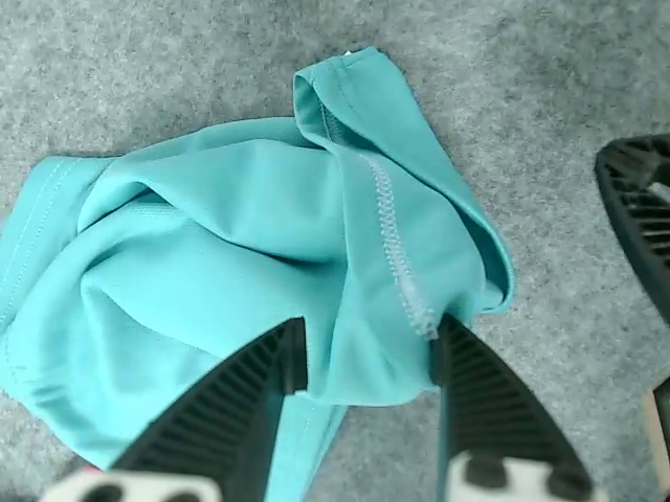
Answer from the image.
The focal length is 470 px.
Determine whether the spot at (563,199) is located at a distance greater than 0.6 m from the camera. No
Which lies at the greater depth: the spot at (592,419) or the spot at (236,299)? The spot at (592,419)
Depth estimate for the spot at (127,331), please. 0.206 m
Given 0.1 m, is the spot at (606,292) nearer the camera than that? No
Looking at this photo, what's the depth of the spot at (463,64)? 0.219 m
Is the camera more than 0.1 m away from the spot at (98,349)? Yes
How far off is the spot at (606,292) from the spot at (563,199)? 0.052 m
